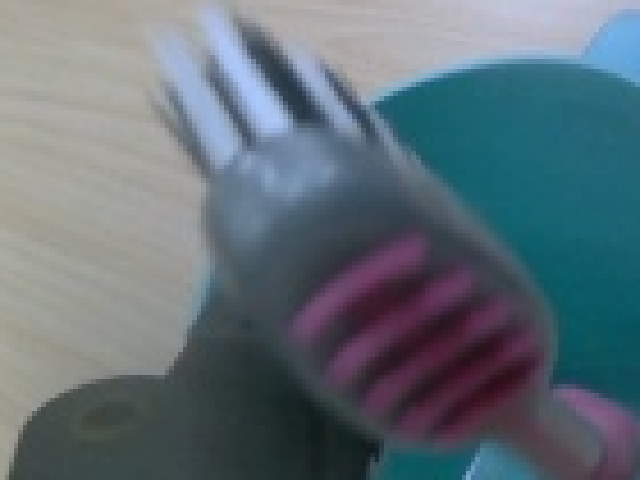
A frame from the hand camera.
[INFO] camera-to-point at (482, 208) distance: 19 centimeters.
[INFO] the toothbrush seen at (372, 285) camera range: 7 centimeters.
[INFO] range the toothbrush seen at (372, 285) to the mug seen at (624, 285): 14 centimeters.
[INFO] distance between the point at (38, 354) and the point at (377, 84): 13 centimeters.
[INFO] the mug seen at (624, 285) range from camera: 20 centimeters.
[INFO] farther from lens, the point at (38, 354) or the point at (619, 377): The point at (38, 354).
